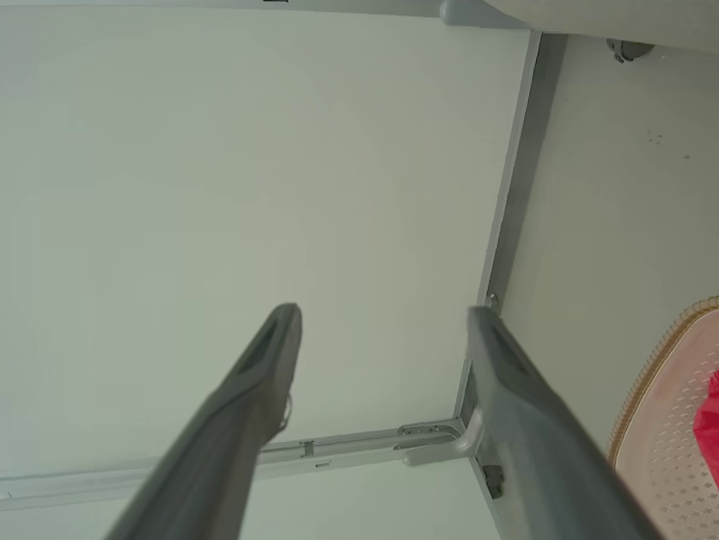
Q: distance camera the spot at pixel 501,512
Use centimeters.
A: 93.5
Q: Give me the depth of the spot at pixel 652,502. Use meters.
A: 0.430
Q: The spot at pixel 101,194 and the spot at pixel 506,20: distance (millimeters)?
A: 717
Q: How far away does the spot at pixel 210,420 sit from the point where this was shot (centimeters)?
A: 7.5
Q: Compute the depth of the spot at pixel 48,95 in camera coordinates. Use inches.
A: 25.0
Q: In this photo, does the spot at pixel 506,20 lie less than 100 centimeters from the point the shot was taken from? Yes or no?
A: yes
